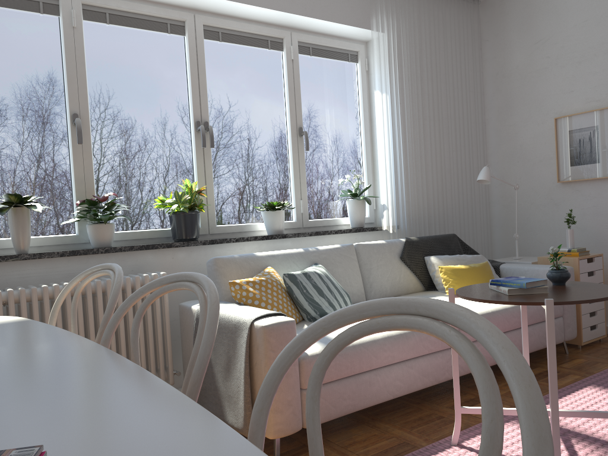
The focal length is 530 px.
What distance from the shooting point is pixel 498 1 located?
4649mm

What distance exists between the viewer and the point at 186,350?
2.89 meters

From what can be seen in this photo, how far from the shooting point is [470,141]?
459 cm

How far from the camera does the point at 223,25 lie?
3575 millimetres

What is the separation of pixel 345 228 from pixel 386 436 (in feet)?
6.03

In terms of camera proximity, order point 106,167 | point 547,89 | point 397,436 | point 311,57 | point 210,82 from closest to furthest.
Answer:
point 397,436 < point 106,167 < point 210,82 < point 311,57 < point 547,89

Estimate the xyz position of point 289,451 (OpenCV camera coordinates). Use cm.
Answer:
(-6, 95, 233)

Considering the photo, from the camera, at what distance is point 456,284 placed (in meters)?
3.45

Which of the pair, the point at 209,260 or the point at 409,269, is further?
the point at 409,269

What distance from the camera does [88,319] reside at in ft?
8.70

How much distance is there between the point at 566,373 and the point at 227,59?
2972 millimetres

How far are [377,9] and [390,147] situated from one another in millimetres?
1042

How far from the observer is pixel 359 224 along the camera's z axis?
4042mm

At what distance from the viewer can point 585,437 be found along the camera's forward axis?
2.26 meters

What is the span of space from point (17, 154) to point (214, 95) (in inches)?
50.7

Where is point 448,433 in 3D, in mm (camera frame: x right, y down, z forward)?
(665, 901, 2420)

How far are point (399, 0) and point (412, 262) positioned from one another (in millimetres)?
2056

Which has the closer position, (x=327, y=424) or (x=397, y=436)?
(x=397, y=436)

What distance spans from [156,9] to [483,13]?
301cm

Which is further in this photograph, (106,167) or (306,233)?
(306,233)

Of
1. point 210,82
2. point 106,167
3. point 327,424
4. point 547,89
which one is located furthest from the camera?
point 547,89

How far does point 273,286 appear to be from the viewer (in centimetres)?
279

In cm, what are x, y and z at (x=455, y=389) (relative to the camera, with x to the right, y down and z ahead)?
(65, 65, 225)
